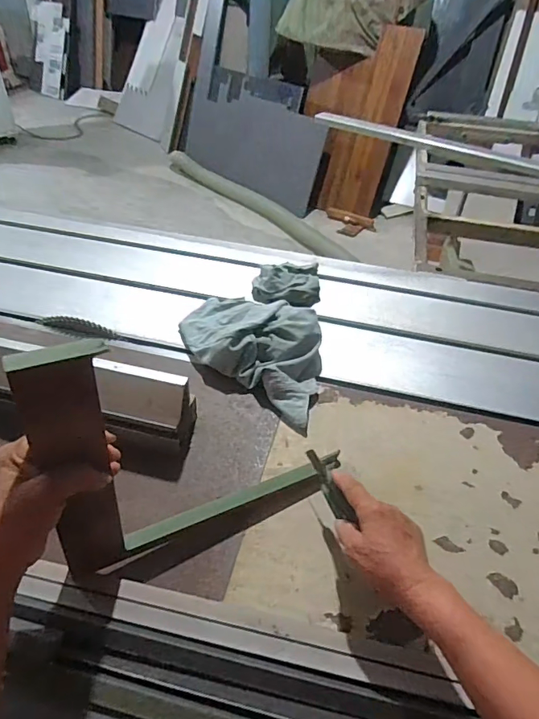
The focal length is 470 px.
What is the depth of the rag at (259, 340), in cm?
77.2
